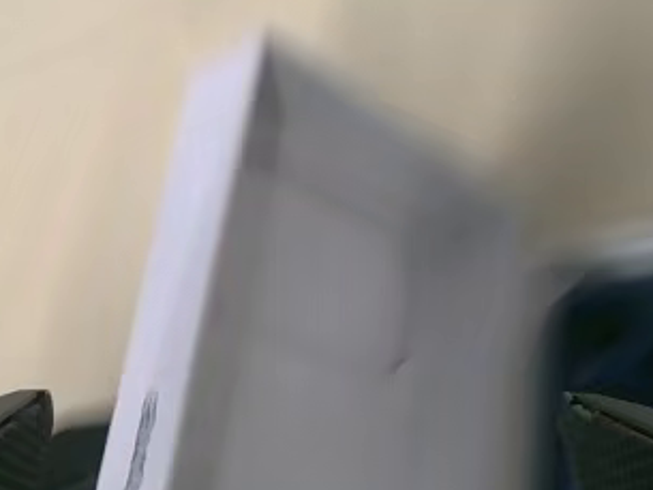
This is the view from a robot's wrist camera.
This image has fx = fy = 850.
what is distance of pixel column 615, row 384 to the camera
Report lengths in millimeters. 182
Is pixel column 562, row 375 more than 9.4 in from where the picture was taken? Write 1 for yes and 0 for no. 0
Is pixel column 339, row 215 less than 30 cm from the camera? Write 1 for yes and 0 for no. 1
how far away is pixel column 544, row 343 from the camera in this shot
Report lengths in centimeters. 19.7
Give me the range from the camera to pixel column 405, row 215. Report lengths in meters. 0.187
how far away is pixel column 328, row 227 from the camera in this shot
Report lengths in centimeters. 17.0
